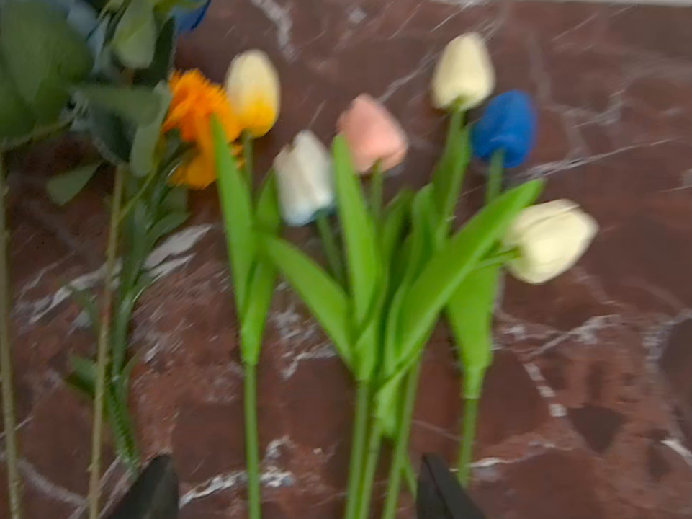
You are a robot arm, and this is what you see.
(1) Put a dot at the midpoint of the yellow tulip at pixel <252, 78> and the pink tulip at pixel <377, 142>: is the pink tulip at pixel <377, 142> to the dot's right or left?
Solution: right
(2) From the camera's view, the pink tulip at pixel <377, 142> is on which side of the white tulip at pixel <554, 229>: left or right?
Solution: left
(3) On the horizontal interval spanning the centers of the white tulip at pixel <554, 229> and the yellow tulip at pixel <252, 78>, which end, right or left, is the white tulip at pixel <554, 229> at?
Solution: right
